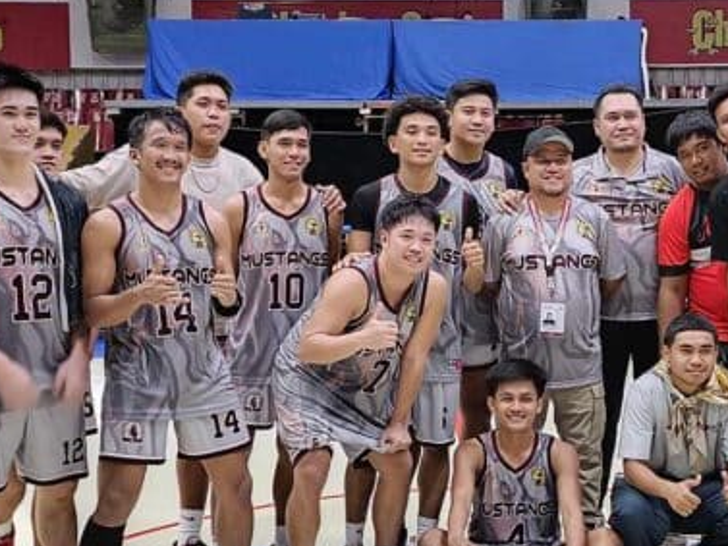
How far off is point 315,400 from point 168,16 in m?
14.2

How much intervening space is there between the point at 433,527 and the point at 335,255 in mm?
1363

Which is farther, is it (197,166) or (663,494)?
(197,166)

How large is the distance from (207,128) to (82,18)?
13824 millimetres

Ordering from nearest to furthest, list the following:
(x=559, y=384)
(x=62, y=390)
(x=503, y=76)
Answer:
(x=62, y=390), (x=559, y=384), (x=503, y=76)

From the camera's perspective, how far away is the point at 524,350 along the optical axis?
19.2 feet

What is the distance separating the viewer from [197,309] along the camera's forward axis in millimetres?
5186

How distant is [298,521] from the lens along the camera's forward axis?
207 inches

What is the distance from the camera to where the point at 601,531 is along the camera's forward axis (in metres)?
5.25

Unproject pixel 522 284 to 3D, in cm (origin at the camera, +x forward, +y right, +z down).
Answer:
(578, 72, 5)

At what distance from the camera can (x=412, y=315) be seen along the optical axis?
5.43 metres

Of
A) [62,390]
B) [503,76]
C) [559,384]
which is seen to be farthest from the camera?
[503,76]

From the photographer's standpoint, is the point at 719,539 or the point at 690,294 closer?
the point at 719,539

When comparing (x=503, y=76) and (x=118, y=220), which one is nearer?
(x=118, y=220)

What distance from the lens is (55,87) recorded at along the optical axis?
63.4 feet

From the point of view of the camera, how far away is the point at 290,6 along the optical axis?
18.5 meters

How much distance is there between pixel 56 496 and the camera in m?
4.97

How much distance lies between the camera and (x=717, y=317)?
6096 mm

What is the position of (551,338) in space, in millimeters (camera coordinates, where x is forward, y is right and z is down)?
(5783, 850, 297)

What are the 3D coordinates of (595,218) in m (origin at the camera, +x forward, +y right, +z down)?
(5.89, 1.07, -0.25)

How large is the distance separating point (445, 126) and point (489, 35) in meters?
9.97

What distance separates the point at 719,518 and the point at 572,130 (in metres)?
9.39

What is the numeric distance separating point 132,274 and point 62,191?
1.42 ft
